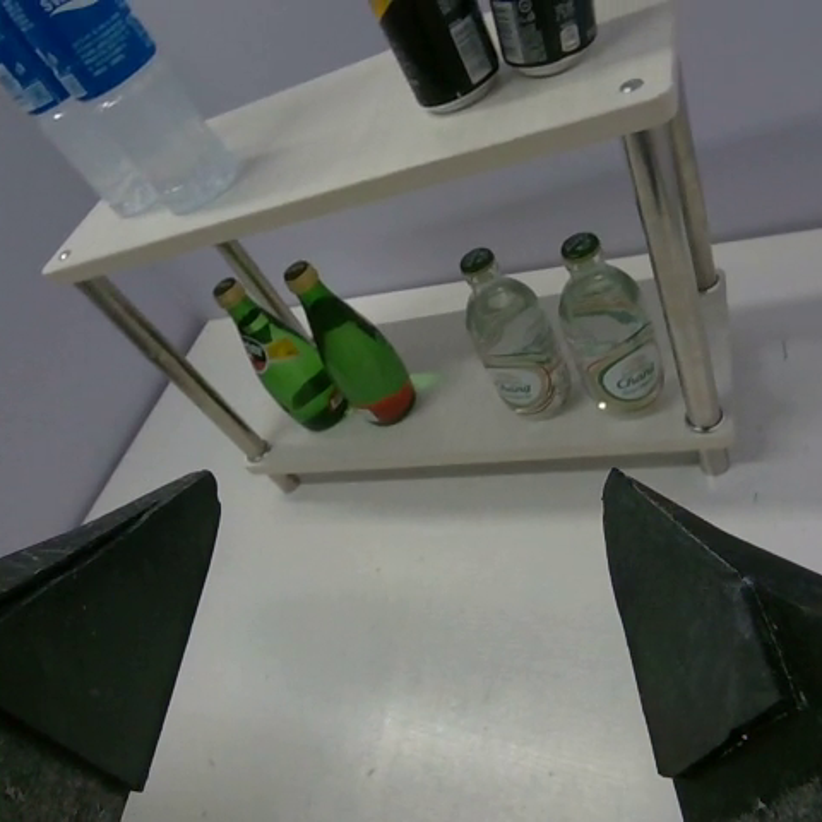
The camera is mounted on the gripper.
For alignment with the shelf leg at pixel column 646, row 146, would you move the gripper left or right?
right
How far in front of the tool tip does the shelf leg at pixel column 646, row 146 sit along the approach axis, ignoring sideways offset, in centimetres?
approximately 25.6 centimetres
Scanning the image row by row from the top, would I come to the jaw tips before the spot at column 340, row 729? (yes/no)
yes
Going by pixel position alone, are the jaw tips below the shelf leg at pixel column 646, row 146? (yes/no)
yes
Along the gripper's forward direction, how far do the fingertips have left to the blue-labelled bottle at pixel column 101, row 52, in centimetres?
approximately 35.2 centimetres
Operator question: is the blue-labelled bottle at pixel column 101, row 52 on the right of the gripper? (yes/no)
no
